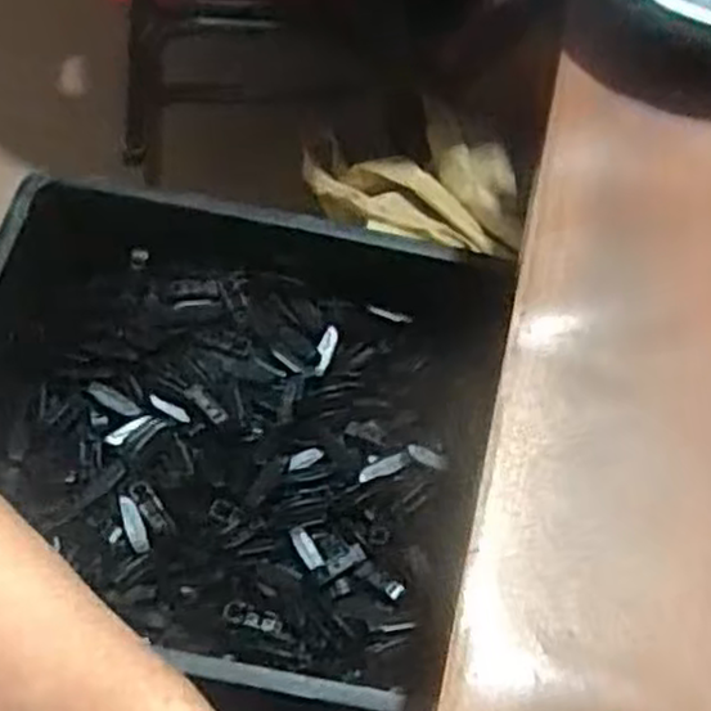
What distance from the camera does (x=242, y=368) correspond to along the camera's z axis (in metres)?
0.896

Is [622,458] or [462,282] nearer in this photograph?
[622,458]

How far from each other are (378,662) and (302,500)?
166 millimetres

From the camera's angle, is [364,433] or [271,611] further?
[364,433]

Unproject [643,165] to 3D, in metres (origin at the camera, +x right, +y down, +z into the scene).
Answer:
(0.170, -0.110, 0.539)

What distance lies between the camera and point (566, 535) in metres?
0.410

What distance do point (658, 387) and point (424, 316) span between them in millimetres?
469

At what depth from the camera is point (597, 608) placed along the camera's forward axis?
1.291 ft

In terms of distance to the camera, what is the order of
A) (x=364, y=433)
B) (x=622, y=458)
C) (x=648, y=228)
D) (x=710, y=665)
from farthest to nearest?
(x=364, y=433) > (x=648, y=228) > (x=622, y=458) > (x=710, y=665)

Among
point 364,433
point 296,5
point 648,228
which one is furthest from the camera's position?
point 296,5

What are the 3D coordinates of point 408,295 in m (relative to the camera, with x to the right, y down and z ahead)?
(0.053, -0.056, 0.903)

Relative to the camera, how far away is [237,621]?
752mm

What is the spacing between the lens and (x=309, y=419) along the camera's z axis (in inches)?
33.50

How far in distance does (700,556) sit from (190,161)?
859mm

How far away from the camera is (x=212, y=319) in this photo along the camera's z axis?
91.0cm

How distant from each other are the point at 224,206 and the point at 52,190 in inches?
6.14

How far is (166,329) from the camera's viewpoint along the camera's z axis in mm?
915

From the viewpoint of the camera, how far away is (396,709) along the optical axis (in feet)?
2.103

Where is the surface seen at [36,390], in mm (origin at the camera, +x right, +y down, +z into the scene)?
(-303, 38, 910)

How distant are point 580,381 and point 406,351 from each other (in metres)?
0.449

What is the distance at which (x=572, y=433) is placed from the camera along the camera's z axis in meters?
0.437

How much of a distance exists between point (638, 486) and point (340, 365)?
495mm
